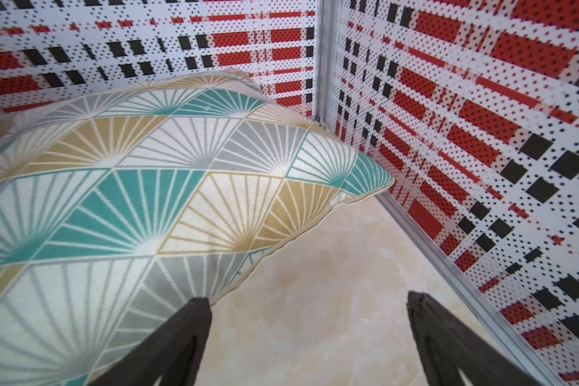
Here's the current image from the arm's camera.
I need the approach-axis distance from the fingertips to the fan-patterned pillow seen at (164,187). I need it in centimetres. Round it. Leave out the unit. 10
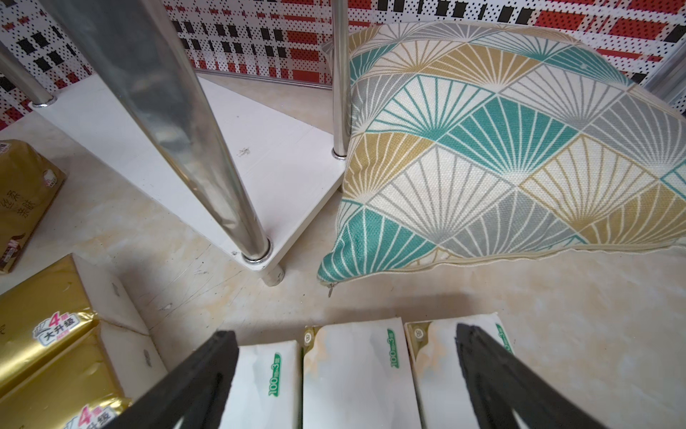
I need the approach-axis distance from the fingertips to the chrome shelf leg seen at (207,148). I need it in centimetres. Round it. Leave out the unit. 8
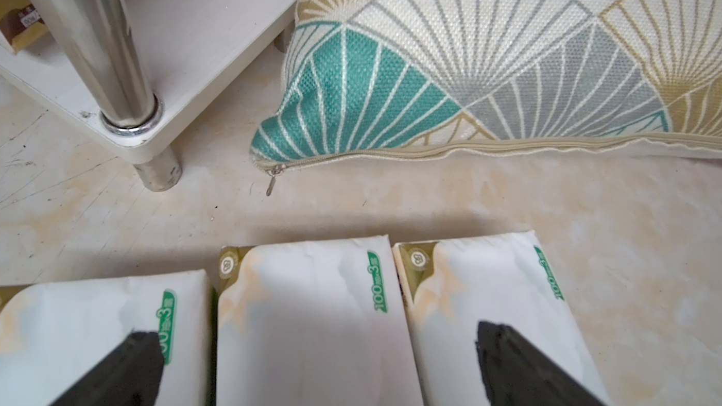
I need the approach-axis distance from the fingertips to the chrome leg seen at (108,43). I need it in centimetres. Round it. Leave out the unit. 8
